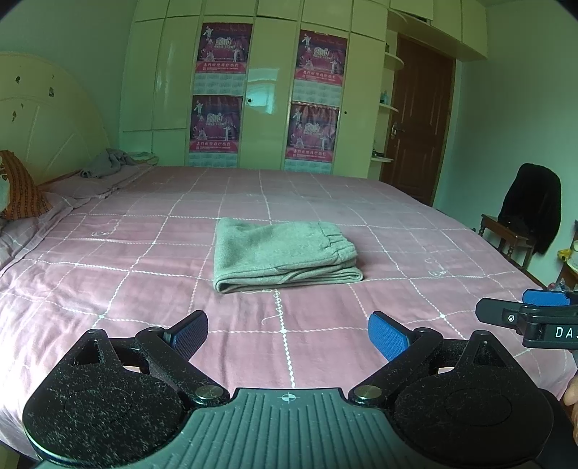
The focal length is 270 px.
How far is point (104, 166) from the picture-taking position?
3.661 ft

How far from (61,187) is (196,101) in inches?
50.84

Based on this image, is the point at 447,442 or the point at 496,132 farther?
the point at 496,132

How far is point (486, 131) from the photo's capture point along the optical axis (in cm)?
207.6

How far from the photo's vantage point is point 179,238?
2.179 ft

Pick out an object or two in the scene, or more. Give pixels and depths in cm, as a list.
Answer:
- pink checked bedspread (108, 288): 43.7 cm

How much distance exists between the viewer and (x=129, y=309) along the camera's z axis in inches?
15.79

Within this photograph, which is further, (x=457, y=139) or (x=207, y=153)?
(x=457, y=139)

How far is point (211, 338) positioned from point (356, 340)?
218 mm

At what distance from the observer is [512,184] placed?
1.650 meters

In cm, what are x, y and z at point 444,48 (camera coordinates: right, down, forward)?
(174.5, -223.3, 197.0)

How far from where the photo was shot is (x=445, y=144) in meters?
2.682

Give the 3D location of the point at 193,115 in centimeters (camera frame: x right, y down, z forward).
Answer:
(-70.1, -102.1, 178.5)

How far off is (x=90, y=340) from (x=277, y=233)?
569mm

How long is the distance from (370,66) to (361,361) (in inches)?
90.06

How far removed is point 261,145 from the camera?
6.558ft

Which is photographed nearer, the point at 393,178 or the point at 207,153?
the point at 207,153

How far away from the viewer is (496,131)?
1.935 meters
